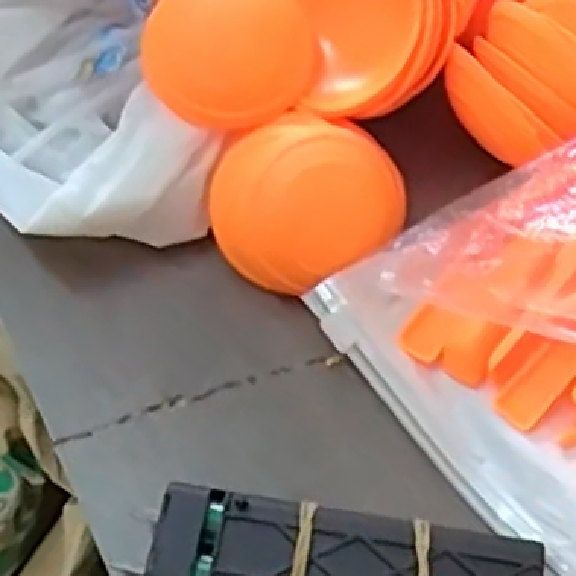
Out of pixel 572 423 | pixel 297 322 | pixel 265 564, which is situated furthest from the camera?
pixel 297 322

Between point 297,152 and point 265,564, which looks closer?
point 265,564

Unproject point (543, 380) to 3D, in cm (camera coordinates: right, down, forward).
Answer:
(7.9, 2.9, 30.0)

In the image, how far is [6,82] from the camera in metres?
0.357

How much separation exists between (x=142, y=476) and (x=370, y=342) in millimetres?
82

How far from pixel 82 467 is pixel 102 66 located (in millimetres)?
139

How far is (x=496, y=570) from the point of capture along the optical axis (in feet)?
0.863

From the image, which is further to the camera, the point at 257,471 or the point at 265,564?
the point at 257,471

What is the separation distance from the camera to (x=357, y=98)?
0.319 metres

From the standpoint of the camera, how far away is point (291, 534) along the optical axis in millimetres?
270

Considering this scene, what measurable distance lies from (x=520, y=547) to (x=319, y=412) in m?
0.078

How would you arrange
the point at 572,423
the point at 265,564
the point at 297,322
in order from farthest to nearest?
the point at 297,322 → the point at 572,423 → the point at 265,564

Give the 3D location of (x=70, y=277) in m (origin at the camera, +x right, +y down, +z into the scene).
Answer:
(-0.072, -0.003, 0.335)

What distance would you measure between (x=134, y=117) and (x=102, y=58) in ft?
0.117

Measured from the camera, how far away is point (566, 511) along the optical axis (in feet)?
0.923

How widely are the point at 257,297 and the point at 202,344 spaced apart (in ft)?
0.080

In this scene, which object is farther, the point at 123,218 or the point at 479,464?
the point at 123,218

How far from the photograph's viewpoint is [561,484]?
286mm

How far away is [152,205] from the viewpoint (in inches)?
12.92

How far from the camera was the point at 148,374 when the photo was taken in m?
0.320

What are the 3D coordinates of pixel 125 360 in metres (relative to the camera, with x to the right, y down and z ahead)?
(-0.052, 0.024, 0.322)

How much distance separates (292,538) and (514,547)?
0.203 feet

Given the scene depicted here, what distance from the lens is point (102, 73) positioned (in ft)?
1.152
